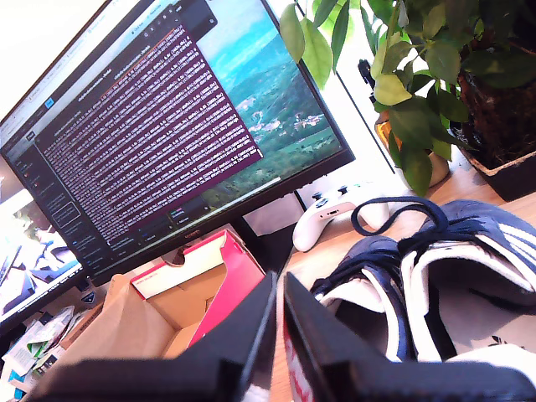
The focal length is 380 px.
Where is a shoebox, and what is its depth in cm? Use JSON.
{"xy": [157, 313], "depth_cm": 59.0}
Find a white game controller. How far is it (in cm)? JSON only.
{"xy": [339, 201], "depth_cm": 56.3}
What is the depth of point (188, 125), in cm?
52.0
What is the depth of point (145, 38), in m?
0.499
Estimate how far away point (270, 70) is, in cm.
46.1
